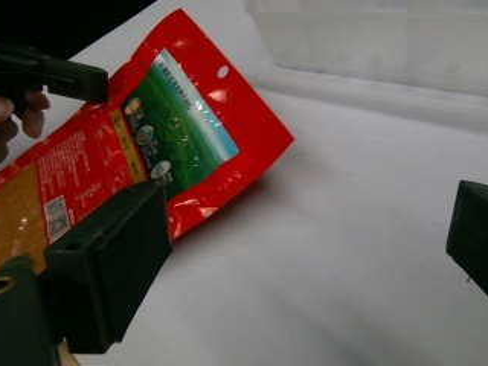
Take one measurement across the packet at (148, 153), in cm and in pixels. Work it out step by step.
Actual size ~ 18.0 cm
Edges: (29, 260), (238, 73)
Size in the image = sqrt((238 - 29)**2 + (260 - 73)**2) = 280 px
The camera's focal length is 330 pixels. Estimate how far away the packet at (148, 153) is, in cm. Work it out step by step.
Depth = focal length * actual size / size in the image = 330 * 18.0 / 280 = 21.2 cm
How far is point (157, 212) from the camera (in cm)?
8.9
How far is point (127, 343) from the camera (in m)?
0.163
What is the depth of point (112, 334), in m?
0.068
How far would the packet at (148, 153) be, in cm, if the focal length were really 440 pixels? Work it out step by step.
Depth = focal length * actual size / size in the image = 440 * 18.0 / 280 = 28.3 cm
